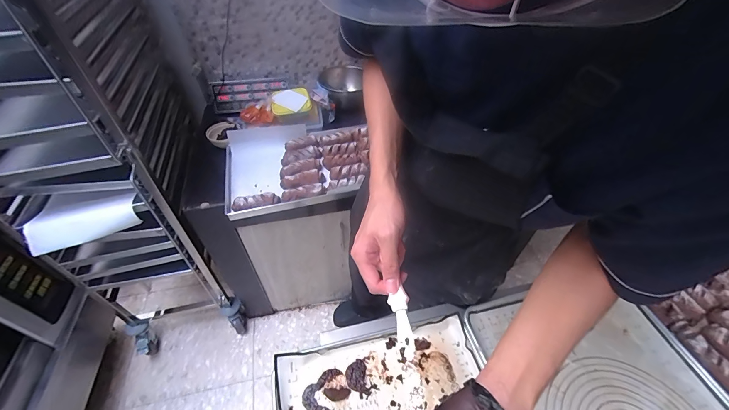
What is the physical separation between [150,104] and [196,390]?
1.019 meters

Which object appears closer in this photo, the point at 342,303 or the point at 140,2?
the point at 140,2

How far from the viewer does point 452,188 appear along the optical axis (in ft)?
1.400

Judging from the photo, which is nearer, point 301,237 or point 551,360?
point 551,360

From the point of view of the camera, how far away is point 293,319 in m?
1.372

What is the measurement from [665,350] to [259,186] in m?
1.028

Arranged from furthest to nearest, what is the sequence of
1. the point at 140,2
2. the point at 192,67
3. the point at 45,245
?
the point at 192,67, the point at 140,2, the point at 45,245

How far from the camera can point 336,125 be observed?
1141 millimetres

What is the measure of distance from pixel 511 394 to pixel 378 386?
1.084 feet

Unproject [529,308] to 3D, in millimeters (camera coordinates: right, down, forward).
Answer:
(201, 126, 377)

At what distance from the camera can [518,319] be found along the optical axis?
0.376 m

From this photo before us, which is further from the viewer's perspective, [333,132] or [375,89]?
[333,132]

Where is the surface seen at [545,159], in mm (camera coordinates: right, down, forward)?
(150, -37, 256)

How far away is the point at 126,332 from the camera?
47.44 inches

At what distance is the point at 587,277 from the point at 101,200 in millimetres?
1030

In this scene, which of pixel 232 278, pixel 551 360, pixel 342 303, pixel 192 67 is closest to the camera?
pixel 551 360

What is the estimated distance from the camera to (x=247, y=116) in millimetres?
1032

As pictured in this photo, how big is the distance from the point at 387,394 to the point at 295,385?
0.173 meters

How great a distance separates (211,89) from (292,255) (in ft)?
2.218

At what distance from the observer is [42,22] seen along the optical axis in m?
0.531

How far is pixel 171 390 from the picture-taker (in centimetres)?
114.8

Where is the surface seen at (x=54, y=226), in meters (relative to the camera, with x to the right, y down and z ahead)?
(-0.735, 0.051, 0.734)

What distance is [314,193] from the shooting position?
86.5 centimetres
